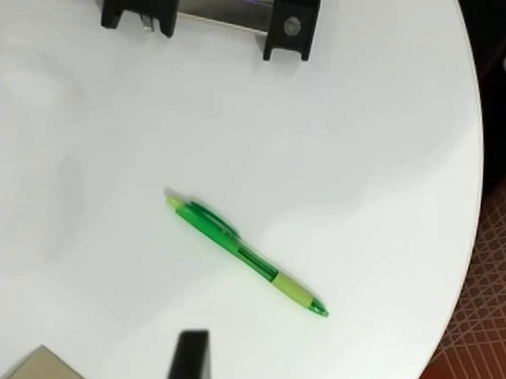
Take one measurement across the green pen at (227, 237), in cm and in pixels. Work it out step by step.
Actual size ~ 13.8 cm
Edge pixels: (169, 194), (328, 313)
Apparent size = sqrt((328 - 169)**2 + (313 - 194)**2) = 199 px
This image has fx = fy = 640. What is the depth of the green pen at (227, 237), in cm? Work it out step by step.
Distance from the camera = focal length * actual size / apparent size = 640 * 13.8 / 199 = 44.4 cm
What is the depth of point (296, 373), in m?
0.479
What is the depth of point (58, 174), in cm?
41.8
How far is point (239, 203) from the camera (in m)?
0.429
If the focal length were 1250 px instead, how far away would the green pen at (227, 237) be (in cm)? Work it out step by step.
Distance from the camera = focal length * actual size / apparent size = 1250 * 13.8 / 199 = 86.7 cm
